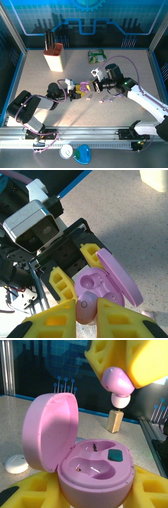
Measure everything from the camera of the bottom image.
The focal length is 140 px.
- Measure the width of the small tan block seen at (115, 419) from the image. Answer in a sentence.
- The breadth of the small tan block seen at (115, 419) is about 5.2 cm.
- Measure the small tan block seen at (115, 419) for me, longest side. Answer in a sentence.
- The length of the small tan block seen at (115, 419) is about 8.9 cm.
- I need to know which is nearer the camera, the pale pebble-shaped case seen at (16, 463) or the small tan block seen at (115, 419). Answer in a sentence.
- Of the pale pebble-shaped case seen at (16, 463) and the small tan block seen at (115, 419), the lower depth value goes to the pale pebble-shaped case.
